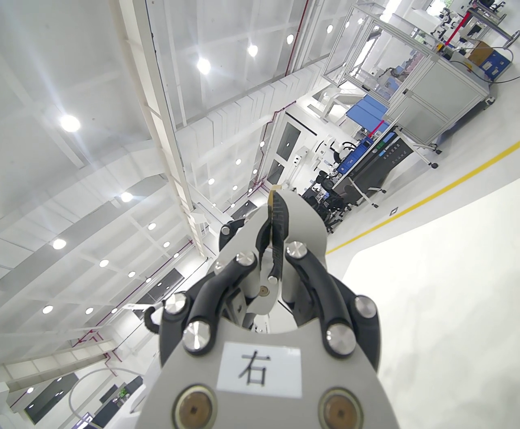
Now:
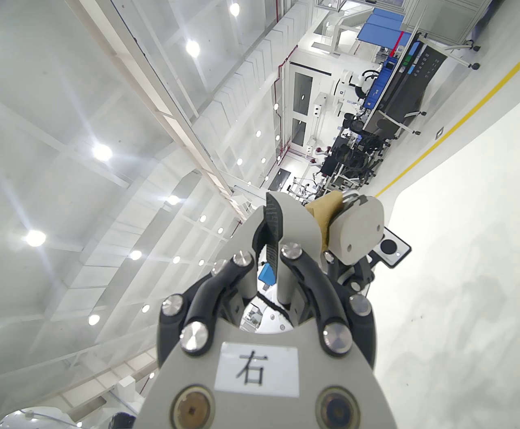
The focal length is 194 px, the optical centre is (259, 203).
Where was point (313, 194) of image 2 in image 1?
hidden
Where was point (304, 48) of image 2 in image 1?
[300, 105]
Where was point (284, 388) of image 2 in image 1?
on the gripper
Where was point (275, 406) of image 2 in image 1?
on the gripper
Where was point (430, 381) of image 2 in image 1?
out of view
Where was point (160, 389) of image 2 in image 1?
on the gripper
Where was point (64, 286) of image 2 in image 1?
out of view
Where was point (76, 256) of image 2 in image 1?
out of view
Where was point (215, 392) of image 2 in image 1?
on the gripper
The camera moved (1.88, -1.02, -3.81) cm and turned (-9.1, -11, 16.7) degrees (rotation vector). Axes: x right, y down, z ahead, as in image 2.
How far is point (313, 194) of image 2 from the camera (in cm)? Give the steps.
Match in image 1: hidden, so can't triangulate
Depth: about 601.7 cm
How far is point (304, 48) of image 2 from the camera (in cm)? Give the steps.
Match in image 1: (300, 105)
Lens distortion: too large to triangulate
Depth: about 542.3 cm
